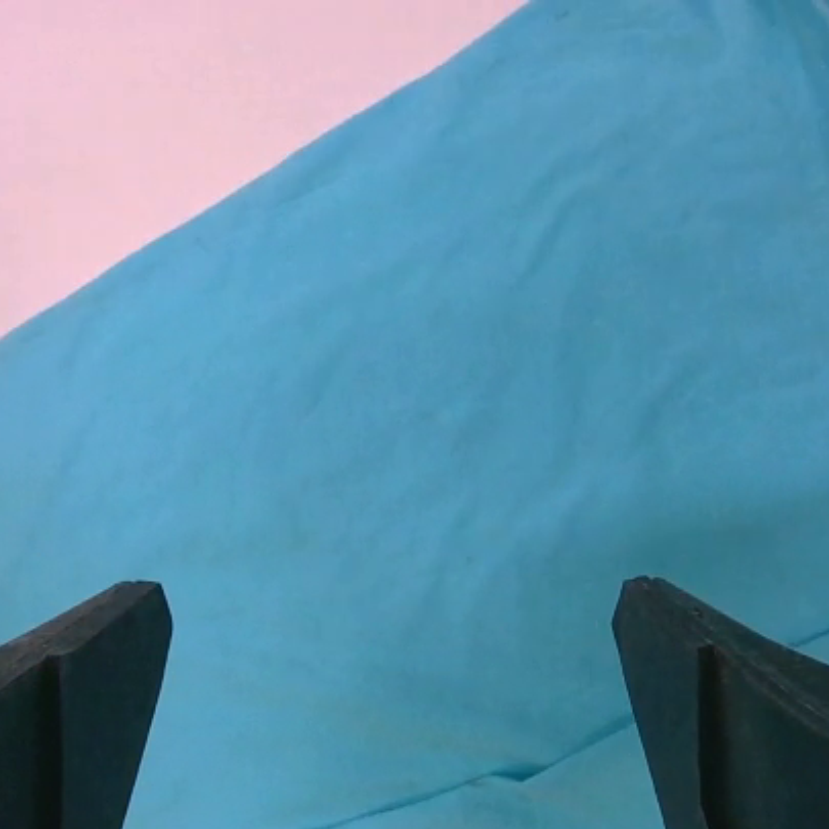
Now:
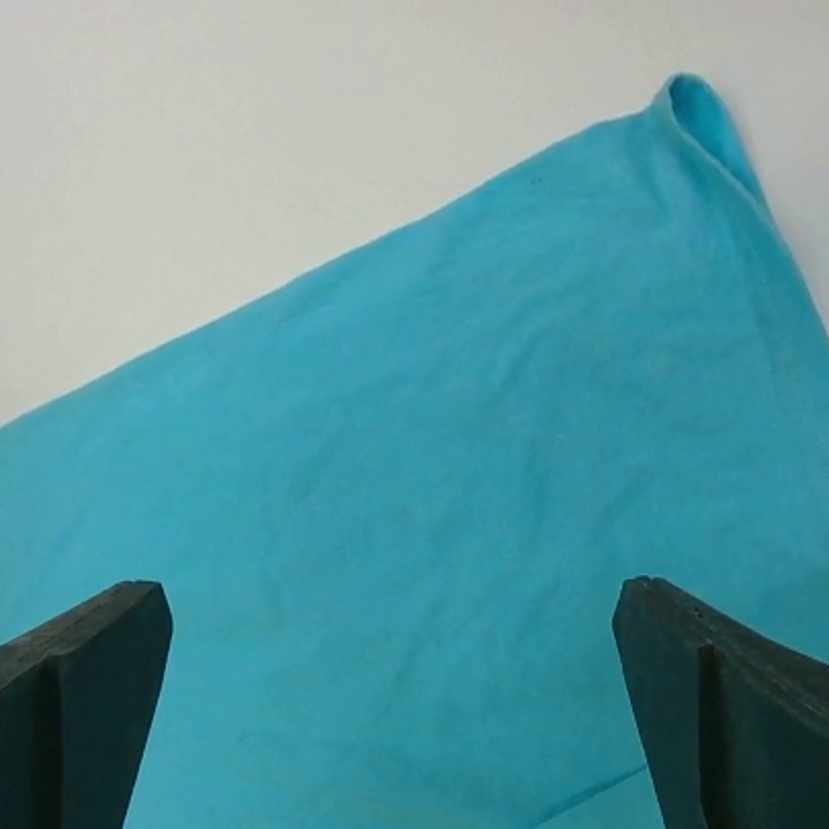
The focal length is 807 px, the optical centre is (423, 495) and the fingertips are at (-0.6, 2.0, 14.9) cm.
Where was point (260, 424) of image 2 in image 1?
[264, 325]
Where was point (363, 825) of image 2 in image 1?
[396, 750]
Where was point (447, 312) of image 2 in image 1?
[463, 182]
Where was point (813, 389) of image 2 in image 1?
out of view
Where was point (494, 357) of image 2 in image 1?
[519, 232]
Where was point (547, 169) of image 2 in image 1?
out of view
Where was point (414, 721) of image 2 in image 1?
[445, 641]
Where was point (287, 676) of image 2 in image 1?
[309, 596]
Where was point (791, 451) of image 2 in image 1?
out of view
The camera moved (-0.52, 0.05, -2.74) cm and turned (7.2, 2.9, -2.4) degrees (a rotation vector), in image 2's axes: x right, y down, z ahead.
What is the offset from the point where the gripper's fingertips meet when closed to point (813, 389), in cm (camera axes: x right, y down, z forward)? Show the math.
Same point in image 1: out of view, so can't triangulate
Depth by eye ≈ 24.0 cm
Right of the camera = (x − centre x) × depth / focal length = (813 − 423) × 24.0 / 807 = 11.6 cm
Down from the camera = (y − centre y) × depth / focal length = (389 − 495) × 24.0 / 807 = -3.2 cm
From the fingertips = (right, down, depth) − fingertips = (11.6, -3.2, 24.0) − (-0.6, 2.0, 14.9) = (12.2, -5.2, 9.1) cm
Is that point where the fingertips would close? no
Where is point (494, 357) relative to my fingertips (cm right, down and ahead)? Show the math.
Same point in image 1: (519, 232)
Lens distortion: small, but the point shifts too little to triangulate reliably
Depth by eye ≈ 27.5 cm
Right of the camera = (x − centre x) × depth / focal length = (494 − 423) × 27.5 / 807 = 2.4 cm
Down from the camera = (y − centre y) × depth / focal length = (357 − 495) × 27.5 / 807 = -4.7 cm
From the fingertips = (right, down, depth) − fingertips = (2.4, -4.7, 27.5) − (-0.6, 2.0, 14.9) = (3.0, -6.7, 12.6) cm
Is that point where the fingertips would close? no
